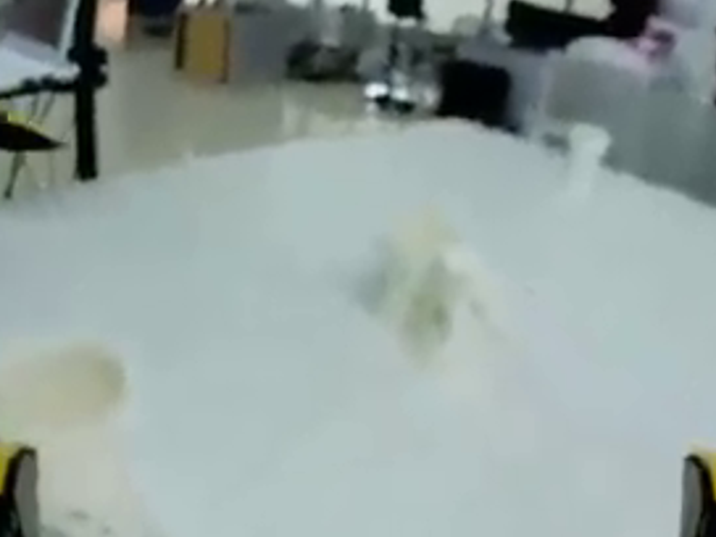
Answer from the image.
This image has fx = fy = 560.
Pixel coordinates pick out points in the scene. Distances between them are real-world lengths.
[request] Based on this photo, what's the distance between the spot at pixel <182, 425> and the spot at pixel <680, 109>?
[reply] 123.2 cm
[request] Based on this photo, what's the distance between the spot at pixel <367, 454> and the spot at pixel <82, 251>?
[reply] 35.1 cm
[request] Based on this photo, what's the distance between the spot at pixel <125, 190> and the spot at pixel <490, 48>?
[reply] 442.2 cm
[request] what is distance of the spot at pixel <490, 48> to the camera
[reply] 443.7 cm
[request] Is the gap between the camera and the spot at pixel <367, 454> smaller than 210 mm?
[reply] No
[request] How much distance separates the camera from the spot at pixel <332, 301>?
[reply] 48.8 cm
